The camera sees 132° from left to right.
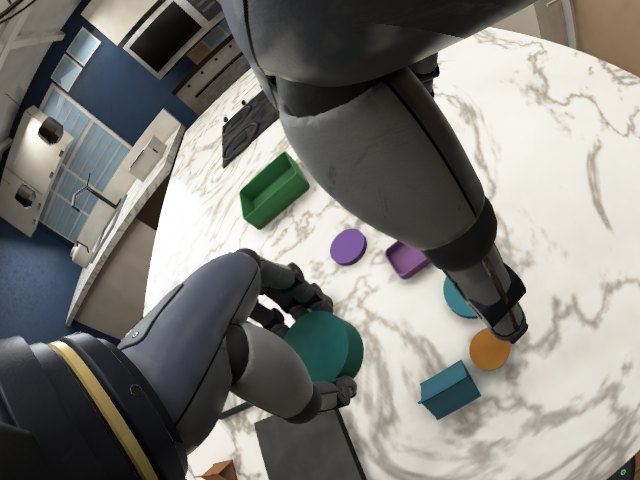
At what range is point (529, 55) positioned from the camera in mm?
382

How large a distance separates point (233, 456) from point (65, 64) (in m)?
3.821

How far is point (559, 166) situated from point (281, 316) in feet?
1.304

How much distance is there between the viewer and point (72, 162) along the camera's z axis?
2473 mm

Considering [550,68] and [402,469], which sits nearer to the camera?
[402,469]

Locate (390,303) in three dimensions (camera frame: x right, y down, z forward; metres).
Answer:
(0.090, 0.081, 0.343)

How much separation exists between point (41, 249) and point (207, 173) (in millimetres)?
4048

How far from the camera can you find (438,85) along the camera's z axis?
0.498m

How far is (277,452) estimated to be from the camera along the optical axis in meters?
0.300

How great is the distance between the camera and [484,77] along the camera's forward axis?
43.1cm

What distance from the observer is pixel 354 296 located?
0.380 m

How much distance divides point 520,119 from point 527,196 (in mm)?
159

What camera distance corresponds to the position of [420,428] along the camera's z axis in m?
0.240

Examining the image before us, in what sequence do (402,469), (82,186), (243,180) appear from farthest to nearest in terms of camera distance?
(82,186) → (243,180) → (402,469)

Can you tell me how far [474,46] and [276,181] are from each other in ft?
2.004

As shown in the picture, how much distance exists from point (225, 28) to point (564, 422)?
347.2 centimetres

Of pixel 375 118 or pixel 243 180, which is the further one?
pixel 243 180

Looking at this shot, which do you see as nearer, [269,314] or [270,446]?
[269,314]

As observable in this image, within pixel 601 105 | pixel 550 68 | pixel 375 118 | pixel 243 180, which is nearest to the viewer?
pixel 375 118

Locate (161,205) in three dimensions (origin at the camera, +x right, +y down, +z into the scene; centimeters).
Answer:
(-138.9, -30.2, 216.2)

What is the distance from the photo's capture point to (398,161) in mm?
44

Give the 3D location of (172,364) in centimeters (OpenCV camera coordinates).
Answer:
(-4.1, 3.5, 6.5)

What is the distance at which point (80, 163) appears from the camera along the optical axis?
2535 mm
